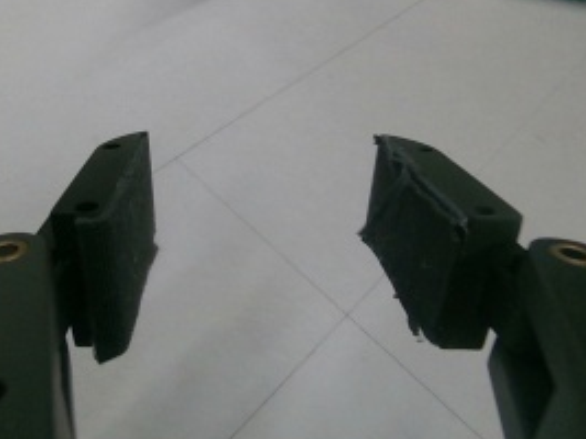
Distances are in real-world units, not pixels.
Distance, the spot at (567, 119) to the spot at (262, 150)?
Around 16.0 cm.

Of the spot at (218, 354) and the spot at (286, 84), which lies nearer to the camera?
The spot at (218, 354) is nearer.

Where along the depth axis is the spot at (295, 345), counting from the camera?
It's 16.1 cm away.

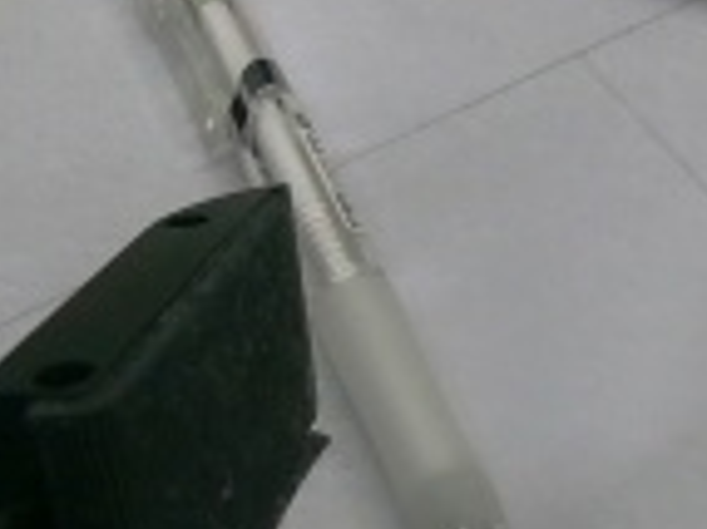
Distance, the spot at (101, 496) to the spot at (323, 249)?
Around 8.3 cm.

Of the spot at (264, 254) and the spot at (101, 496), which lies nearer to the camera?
The spot at (101, 496) is nearer.

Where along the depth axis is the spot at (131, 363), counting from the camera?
It's 8.1 cm away.

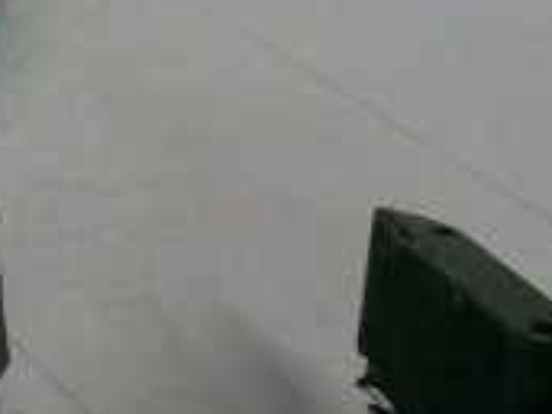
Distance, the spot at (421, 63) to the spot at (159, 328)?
Around 9.5 cm.

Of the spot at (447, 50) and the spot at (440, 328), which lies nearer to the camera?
The spot at (440, 328) is nearer.

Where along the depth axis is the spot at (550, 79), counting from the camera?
It's 18.6 cm away.

